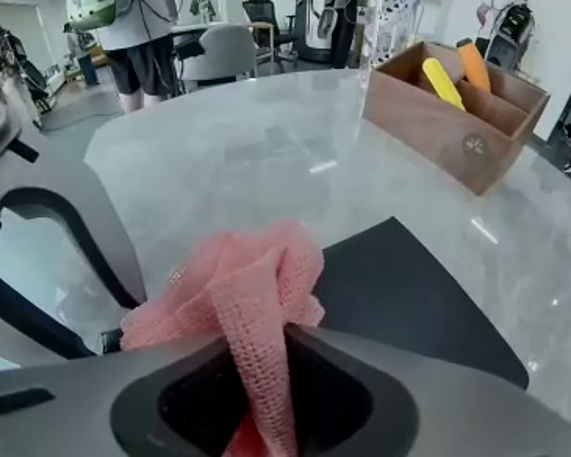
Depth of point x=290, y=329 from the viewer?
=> 98 mm.
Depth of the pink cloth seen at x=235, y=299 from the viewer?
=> 84 mm.
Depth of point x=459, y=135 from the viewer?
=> 213 mm.
